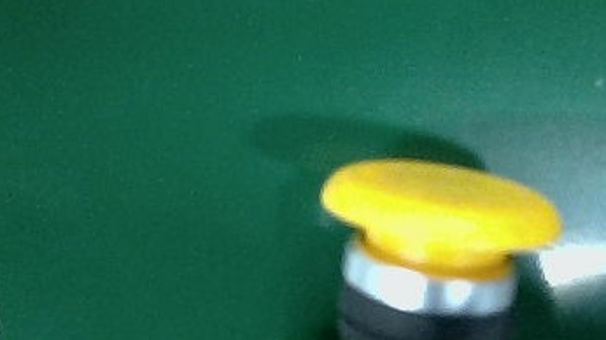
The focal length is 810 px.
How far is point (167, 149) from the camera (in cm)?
14.2
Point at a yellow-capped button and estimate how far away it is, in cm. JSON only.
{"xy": [433, 218], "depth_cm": 12.6}
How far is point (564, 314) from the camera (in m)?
0.155
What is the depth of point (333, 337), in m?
0.152
